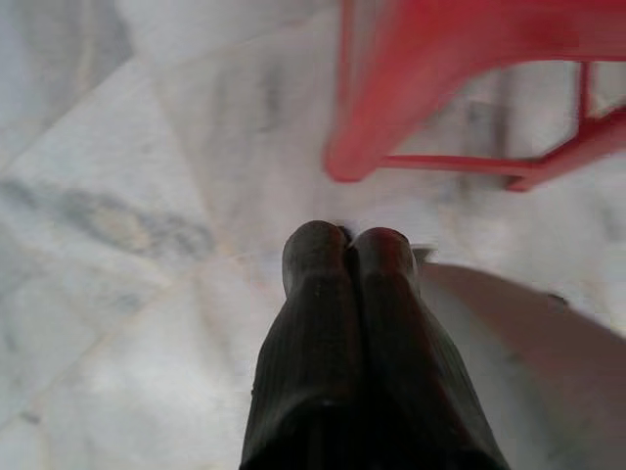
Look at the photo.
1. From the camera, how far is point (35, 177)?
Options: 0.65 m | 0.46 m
0.65 m
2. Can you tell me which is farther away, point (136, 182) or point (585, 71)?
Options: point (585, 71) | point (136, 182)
point (136, 182)
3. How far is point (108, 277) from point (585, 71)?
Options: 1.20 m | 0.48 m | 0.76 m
0.76 m
